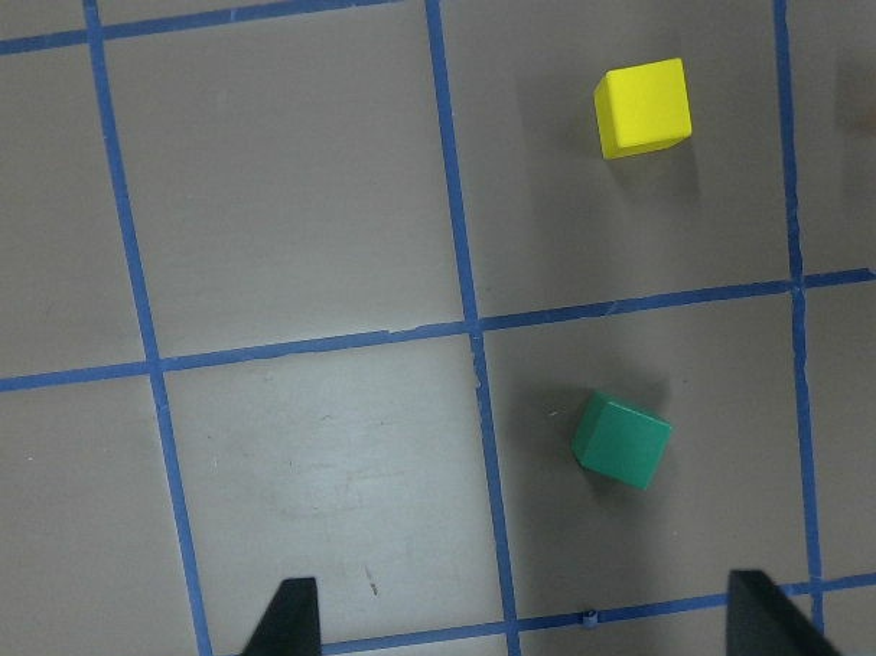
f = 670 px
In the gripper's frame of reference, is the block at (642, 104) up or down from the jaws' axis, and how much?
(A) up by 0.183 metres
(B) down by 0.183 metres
(A)

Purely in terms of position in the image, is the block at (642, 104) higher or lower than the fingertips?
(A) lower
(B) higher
(B)

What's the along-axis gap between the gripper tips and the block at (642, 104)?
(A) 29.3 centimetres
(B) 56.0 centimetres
(A)

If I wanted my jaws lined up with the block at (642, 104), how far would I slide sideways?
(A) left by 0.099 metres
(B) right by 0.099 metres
(B)

